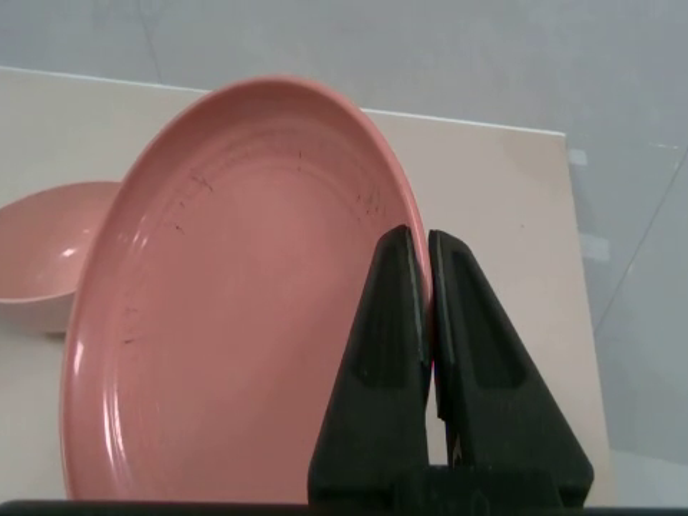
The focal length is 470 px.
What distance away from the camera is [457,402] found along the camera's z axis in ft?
0.252

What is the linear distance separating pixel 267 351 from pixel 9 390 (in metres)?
0.306

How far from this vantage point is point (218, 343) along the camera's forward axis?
0.177m

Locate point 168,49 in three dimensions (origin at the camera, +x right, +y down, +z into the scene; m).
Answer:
(-0.254, -0.305, 0.704)

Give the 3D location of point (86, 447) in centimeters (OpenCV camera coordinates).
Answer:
(-9.5, 7.1, 18.3)

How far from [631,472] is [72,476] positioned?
1237 millimetres

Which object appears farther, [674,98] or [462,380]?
[674,98]

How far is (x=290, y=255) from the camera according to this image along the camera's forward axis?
0.163 metres

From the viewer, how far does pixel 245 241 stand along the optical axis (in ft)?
0.578

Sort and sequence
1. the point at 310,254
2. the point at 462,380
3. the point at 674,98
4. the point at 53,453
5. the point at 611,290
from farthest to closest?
the point at 611,290
the point at 674,98
the point at 53,453
the point at 310,254
the point at 462,380

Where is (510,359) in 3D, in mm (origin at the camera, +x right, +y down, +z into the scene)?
(30, 18, 82)

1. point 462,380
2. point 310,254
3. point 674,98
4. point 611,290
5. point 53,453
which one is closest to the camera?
point 462,380

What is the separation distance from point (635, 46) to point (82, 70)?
799 millimetres

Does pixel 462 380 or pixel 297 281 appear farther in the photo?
pixel 297 281

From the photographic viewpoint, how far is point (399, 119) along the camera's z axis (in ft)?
2.194

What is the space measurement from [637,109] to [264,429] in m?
0.632

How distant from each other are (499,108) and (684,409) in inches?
31.41

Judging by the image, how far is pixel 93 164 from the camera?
63.3cm

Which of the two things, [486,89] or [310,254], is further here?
[486,89]

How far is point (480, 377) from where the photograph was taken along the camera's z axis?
78 mm

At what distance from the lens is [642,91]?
55.5 centimetres

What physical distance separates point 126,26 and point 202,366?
2.266 ft

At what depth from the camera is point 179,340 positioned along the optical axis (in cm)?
18.7
